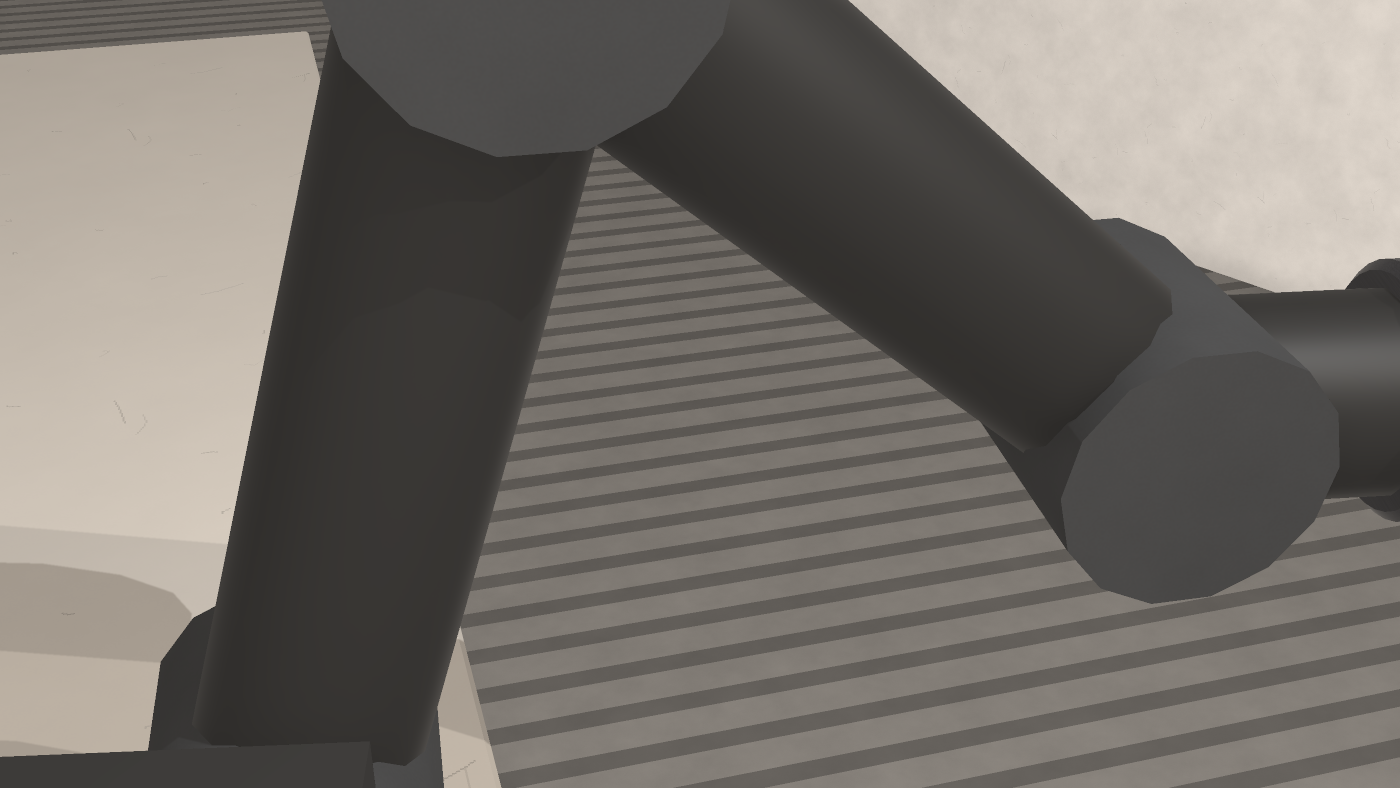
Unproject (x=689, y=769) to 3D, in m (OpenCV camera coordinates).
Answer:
(-0.009, 0.332, 1.432)

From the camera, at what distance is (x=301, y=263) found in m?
0.340

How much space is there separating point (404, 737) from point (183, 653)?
0.253ft

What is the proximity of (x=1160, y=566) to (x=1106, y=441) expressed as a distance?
46 millimetres

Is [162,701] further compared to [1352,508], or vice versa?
[1352,508]

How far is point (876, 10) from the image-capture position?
259.7 centimetres

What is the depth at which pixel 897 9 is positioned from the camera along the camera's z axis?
101.05 inches

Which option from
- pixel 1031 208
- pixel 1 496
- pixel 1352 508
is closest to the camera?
pixel 1031 208

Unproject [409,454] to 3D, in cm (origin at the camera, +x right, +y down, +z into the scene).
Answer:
(-6.2, 1.3, 34.9)

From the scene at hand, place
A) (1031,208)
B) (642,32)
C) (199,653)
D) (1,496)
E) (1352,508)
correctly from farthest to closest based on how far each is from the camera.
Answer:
(1352,508)
(1,496)
(199,653)
(1031,208)
(642,32)

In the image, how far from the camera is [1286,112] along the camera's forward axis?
7.094 ft

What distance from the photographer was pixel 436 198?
0.321 meters

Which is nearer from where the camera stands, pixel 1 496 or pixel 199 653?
pixel 199 653

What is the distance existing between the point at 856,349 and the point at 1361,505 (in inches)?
25.29

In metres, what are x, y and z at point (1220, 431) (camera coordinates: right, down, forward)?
(0.132, 0.010, 0.411)

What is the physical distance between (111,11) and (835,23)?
3380mm

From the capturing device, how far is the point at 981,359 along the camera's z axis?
393mm

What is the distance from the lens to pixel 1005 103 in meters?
2.482

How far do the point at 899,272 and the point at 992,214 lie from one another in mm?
26

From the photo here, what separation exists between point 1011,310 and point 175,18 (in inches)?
129.03

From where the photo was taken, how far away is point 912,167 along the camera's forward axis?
0.356 m

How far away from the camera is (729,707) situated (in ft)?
4.933

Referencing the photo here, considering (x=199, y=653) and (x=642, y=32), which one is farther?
(x=199, y=653)
